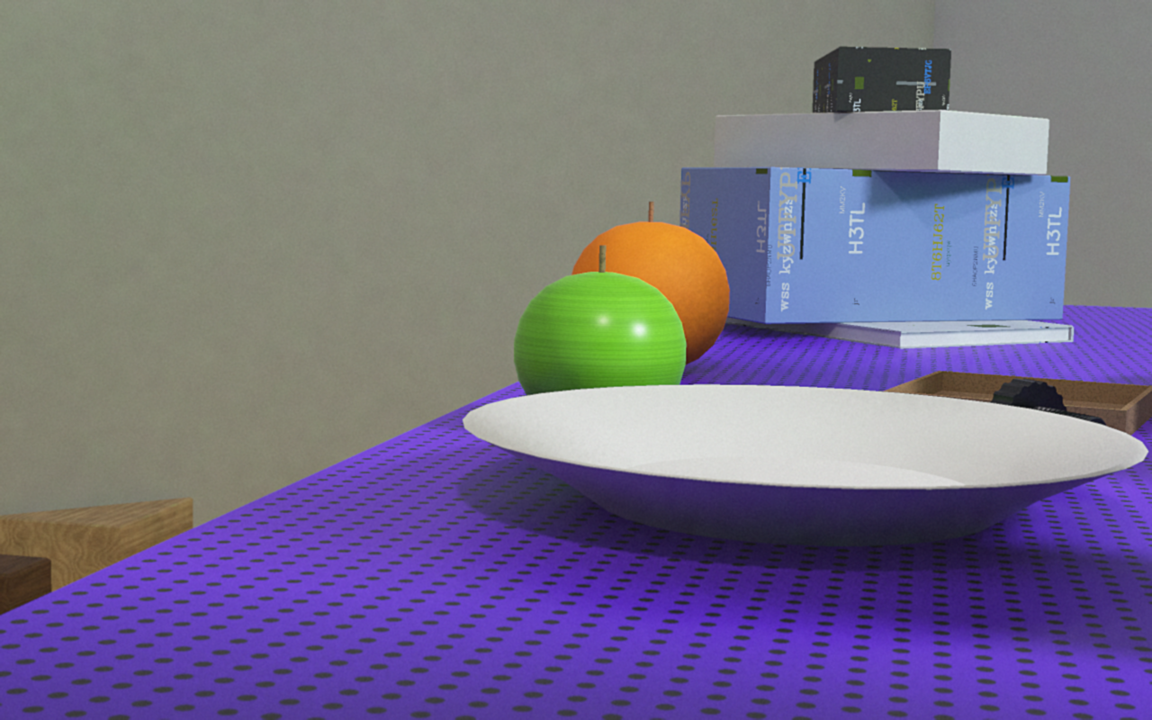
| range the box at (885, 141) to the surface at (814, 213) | 6 cm. |
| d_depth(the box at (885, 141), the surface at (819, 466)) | 48 cm. |
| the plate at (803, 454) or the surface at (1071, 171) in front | The plate at (803, 454). |
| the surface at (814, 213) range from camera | 99 cm. |
